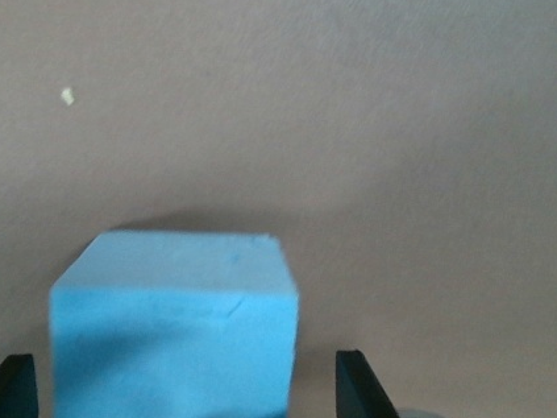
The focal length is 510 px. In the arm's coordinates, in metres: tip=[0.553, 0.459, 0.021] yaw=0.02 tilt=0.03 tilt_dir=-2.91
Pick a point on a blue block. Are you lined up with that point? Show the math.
Blue block: at (174, 364)
Going straight down, the gripper lands at: (186, 361)
Offset right in the picture ≈ 0.001 m
Offset up in the picture ≈ 0.021 m
Picture right, in the arm's axes = (cos(yaw), sin(yaw)) = (cos(0.02), sin(0.02)) = (1.000, 0.020)
Picture up, in the arm's axes = (-sin(yaw), cos(yaw)) = (-0.020, 1.000)
Move = offset right × picture right + offset up × picture up = 0.001 × (1.000, 0.020) + 0.021 × (-0.020, 1.000) = (0.001, 0.021) m
Target = tip + move = (0.553, 0.459) + (0.001, 0.021) = (0.554, 0.480) m
Distance to move = √(0.001² + 0.021²) = 0.021 m
Lined up (within 0.02 m)? 0.021 ≥ 0.02, so no
